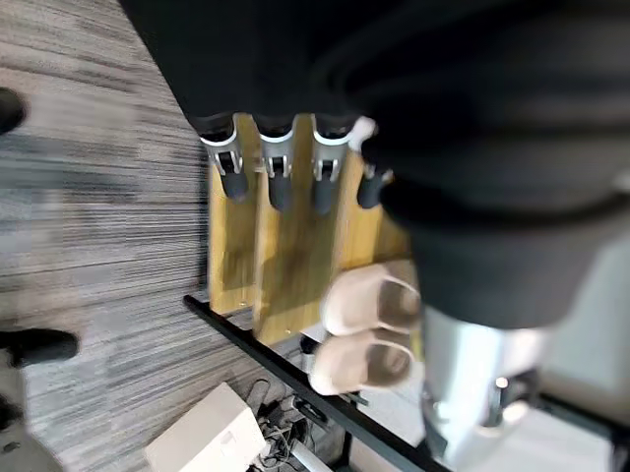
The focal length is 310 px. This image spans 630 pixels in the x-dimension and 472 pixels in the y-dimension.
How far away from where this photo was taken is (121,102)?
59.5cm

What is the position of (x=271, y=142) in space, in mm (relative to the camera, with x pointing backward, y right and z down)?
(-119, -20, -44)

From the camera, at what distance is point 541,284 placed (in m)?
0.090

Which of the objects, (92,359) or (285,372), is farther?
(92,359)

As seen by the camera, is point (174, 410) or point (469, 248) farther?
point (174, 410)

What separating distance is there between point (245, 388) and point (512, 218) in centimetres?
109.6

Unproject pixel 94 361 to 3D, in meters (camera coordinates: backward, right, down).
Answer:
(-0.680, -0.506, 0.239)

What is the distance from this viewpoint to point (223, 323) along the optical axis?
2.165 feet

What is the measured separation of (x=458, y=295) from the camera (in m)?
0.105

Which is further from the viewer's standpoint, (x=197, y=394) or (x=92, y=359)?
(x=197, y=394)

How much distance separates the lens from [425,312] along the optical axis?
0.130m

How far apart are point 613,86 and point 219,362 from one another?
1.005m

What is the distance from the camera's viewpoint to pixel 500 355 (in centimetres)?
12.6

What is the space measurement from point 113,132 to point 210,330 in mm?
542

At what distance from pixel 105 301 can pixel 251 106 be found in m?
0.763

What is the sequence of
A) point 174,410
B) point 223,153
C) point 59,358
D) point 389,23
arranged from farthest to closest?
point 174,410 → point 59,358 → point 223,153 → point 389,23

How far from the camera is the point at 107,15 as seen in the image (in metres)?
0.544

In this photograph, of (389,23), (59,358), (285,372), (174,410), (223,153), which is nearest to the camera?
(389,23)

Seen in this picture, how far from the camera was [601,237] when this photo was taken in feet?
0.250

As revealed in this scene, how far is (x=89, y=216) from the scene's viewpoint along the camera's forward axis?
60.9 centimetres

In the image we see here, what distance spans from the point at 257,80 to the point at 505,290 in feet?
0.296

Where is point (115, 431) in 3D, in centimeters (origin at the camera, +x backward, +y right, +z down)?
(-75.2, -50.7, 43.8)

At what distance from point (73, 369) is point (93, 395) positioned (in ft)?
0.285
